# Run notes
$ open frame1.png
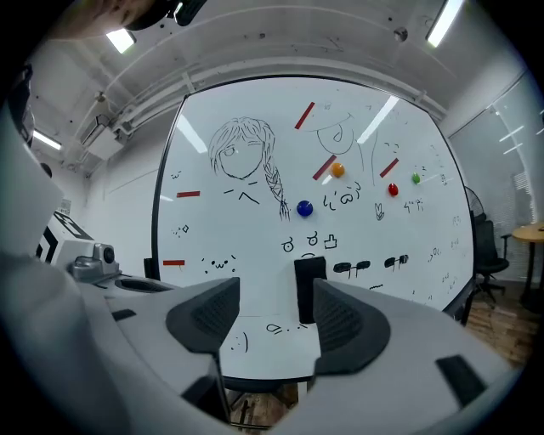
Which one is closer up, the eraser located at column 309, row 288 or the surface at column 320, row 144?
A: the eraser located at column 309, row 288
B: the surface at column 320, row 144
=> A
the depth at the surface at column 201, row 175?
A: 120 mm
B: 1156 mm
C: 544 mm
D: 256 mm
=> D
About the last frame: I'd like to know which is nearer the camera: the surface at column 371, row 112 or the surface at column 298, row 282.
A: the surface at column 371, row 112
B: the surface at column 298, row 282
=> B
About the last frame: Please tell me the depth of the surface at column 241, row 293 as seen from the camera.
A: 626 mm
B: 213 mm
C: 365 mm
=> B
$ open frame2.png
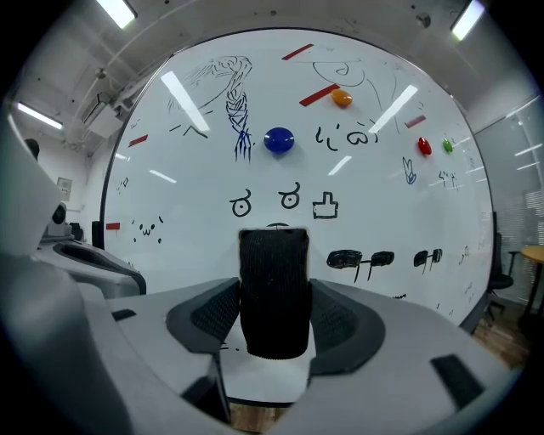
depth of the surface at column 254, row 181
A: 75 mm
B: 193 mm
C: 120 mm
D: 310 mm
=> C
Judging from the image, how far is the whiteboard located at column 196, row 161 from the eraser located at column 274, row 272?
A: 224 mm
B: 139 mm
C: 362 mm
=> B
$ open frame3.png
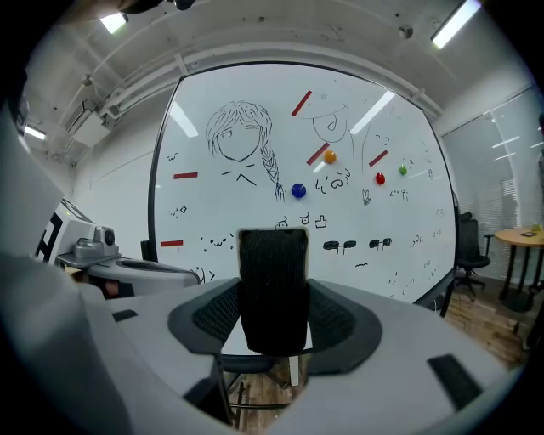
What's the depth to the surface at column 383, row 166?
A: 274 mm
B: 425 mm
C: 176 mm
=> A
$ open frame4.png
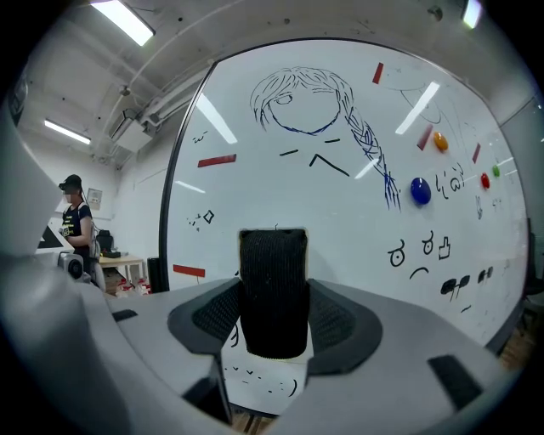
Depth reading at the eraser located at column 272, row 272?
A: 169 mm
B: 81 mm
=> B
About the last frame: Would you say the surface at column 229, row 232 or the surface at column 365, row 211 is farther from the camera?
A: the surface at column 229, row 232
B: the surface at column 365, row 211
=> A
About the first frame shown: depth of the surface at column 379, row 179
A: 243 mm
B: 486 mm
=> A
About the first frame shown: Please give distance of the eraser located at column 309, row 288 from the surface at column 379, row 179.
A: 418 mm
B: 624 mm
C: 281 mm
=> C
